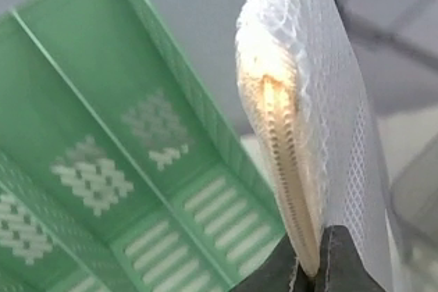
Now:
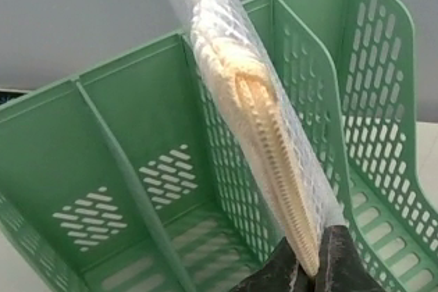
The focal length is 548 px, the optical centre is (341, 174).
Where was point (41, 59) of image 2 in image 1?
out of view
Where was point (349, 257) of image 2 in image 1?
on the gripper
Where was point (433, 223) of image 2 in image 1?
hidden
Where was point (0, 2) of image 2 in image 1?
out of view
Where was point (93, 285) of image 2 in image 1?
out of view
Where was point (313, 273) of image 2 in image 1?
on the gripper
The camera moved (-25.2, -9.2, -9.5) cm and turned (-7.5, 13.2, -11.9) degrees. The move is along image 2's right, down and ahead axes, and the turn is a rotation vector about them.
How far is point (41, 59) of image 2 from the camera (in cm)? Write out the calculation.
Match in image 1: out of view, so can't triangulate
Depth by eye ≈ 64.2 cm
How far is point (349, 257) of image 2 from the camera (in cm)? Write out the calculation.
Match in image 1: it moves with the camera, so can't triangulate
Depth by eye ≈ 11.4 cm
